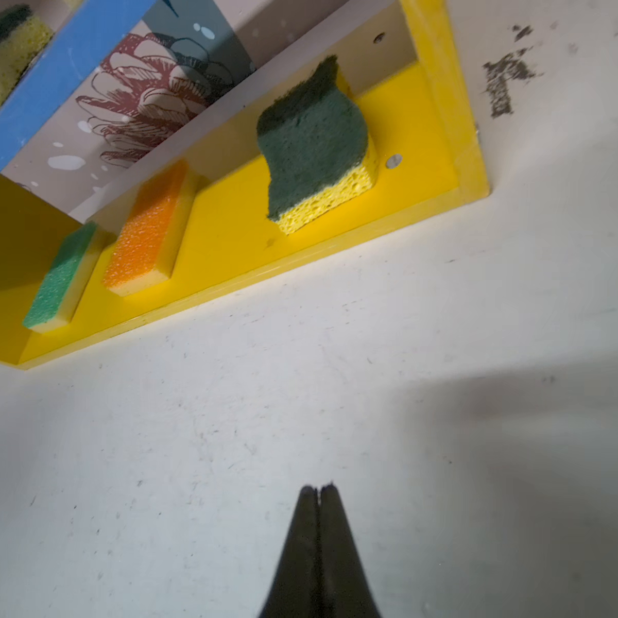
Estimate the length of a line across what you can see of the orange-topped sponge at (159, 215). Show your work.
Real size ≈ 12.1 cm
Endpoints: (130, 294), (180, 161)
Apparent size = √((180 − 130)² + (294 − 161)²) = 142 px
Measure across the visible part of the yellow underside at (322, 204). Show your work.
Real size ≈ 6.5 cm
Endpoints: (291, 233), (376, 156)
Apparent size = √((376 − 291)² + (233 − 156)²) = 115 px
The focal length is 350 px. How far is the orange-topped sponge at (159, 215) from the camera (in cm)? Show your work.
Distance from the camera = focal length × real size ÷ apparent size = 350 × 12.1 ÷ 142 = 29.8 cm
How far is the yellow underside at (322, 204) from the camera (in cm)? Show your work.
Distance from the camera = focal length × real size ÷ apparent size = 350 × 6.5 ÷ 115 = 19.8 cm
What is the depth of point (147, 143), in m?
0.537
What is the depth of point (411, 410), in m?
0.146
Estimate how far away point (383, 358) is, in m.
0.163
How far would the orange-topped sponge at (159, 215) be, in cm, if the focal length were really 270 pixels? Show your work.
Distance from the camera = focal length × real size ÷ apparent size = 270 × 12.1 ÷ 142 = 23.0 cm
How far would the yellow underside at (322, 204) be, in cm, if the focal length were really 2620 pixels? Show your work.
Distance from the camera = focal length × real size ÷ apparent size = 2620 × 6.5 ÷ 115 = 148.1 cm
